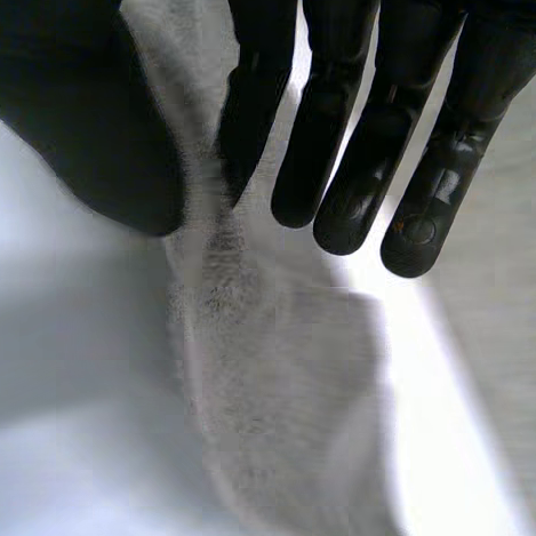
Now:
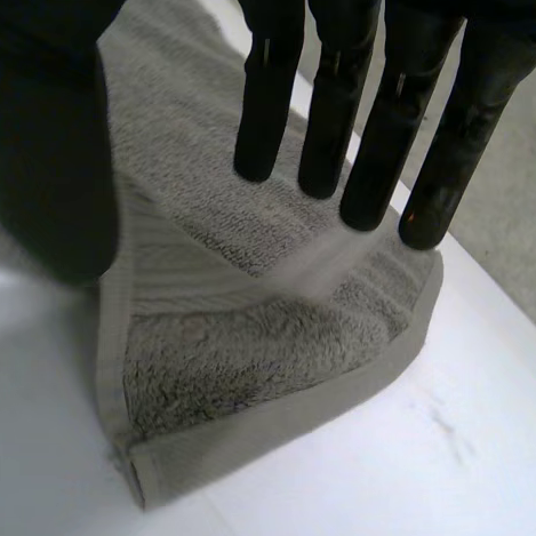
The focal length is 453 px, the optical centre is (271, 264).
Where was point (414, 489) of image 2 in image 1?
out of view
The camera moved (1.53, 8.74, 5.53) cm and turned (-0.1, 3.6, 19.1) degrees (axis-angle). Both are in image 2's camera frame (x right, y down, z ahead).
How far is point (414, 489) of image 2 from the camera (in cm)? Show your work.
Same point in image 1: out of view, so can't triangulate
Estimated depth ~ 21.2 cm
